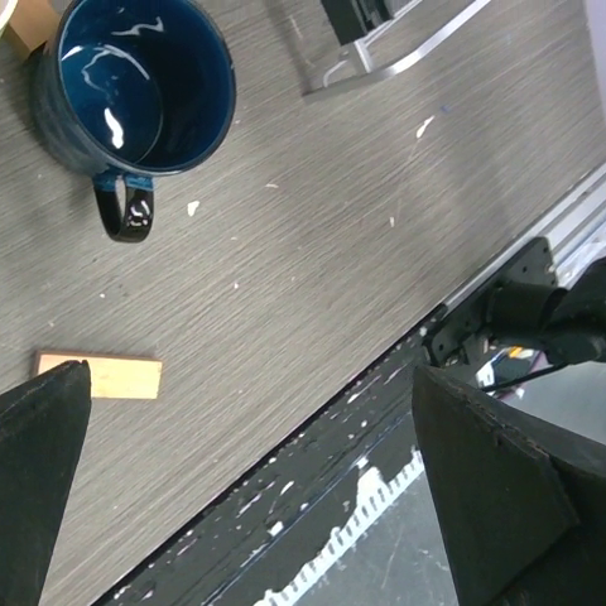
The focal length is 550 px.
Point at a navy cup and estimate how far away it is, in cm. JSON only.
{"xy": [134, 78], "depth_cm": 32.3}
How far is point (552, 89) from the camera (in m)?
0.56
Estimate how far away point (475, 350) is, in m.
0.52
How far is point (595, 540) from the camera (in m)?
0.07
